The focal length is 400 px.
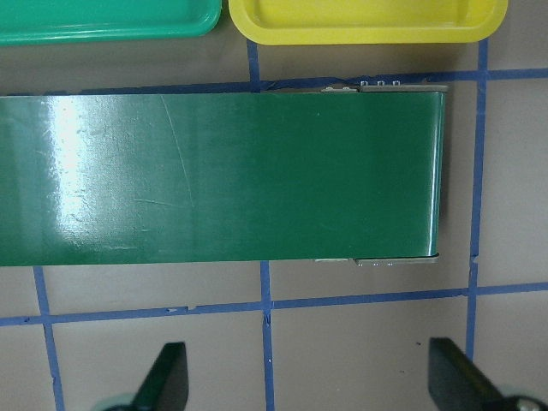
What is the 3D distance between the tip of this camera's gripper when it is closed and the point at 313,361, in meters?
0.335

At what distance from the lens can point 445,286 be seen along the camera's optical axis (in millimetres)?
457

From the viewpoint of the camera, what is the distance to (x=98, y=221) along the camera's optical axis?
356mm

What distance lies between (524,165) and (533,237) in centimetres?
8.4

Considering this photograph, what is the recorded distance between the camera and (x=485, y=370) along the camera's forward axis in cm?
48.1

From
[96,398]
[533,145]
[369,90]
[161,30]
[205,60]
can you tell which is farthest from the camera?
[96,398]

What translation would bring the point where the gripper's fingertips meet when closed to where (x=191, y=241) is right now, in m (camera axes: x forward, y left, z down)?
(0.201, 0.088, -0.025)

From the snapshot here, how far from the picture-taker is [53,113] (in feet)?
1.113

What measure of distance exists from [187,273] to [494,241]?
347mm

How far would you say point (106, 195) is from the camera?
35.3 centimetres

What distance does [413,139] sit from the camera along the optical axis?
0.354m

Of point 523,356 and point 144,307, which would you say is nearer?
point 144,307

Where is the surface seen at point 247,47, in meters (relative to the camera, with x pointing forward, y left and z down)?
(0.399, 0.029, -0.158)

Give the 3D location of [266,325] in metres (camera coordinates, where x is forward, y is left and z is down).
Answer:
(0.457, 0.010, 0.138)

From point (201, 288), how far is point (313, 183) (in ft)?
0.607

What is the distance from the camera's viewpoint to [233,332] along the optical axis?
457 mm

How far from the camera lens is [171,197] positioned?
35.5 centimetres

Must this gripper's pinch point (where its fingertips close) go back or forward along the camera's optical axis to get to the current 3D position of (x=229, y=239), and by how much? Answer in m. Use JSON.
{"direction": "forward", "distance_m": 0.203}

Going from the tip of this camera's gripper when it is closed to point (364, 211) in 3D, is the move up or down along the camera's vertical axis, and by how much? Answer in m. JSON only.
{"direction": "up", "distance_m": 0.052}

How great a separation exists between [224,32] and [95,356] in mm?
384

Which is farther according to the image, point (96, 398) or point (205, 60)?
point (96, 398)

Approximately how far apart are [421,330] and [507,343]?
0.109 m

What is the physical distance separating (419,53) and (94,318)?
0.452 m

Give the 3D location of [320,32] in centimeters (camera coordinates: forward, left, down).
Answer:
(37.1, -4.2, -16.2)

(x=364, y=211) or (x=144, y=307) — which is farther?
(x=144, y=307)

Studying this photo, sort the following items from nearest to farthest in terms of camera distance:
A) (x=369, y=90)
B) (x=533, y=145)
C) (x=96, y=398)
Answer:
(x=369, y=90) < (x=533, y=145) < (x=96, y=398)

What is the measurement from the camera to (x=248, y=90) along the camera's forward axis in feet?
1.335
